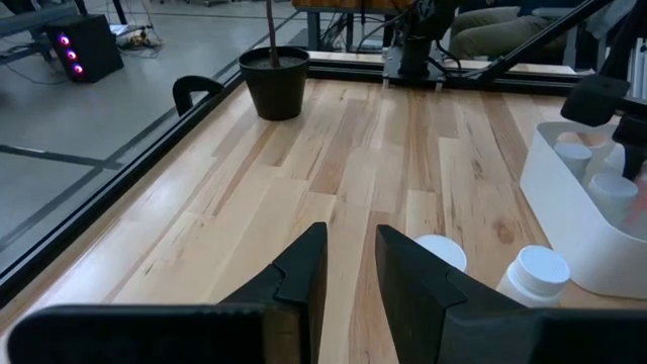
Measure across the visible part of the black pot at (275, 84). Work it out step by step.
Actual size ≈ 9.5 cm
Opposite edges: (247, 83), (304, 83)
Size in pixels = 304 - 247 = 57 px
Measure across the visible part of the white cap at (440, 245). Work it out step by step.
Actual size ≈ 3.8 cm
Opposite edges: (424, 235), (466, 262)
Size in pixels = sqrt((466 - 424)^2 + (262 - 235)^2) = 50 px
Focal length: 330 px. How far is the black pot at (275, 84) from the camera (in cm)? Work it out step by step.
Distance from the camera = focal length * actual size / size in pixels = 330 * 9.5 / 57 = 55.0 cm
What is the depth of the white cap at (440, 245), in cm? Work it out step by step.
Distance from the camera = focal length * actual size / size in pixels = 330 * 3.8 / 50 = 25.1 cm
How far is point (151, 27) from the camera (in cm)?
372.7
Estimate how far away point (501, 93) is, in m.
0.66
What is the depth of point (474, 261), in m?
0.34
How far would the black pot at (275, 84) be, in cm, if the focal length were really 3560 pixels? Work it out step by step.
Distance from the camera = focal length * actual size / size in pixels = 3560 * 9.5 / 57 = 593.3 cm
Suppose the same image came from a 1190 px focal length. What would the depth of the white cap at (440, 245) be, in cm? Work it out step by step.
Distance from the camera = focal length * actual size / size in pixels = 1190 * 3.8 / 50 = 90.4 cm
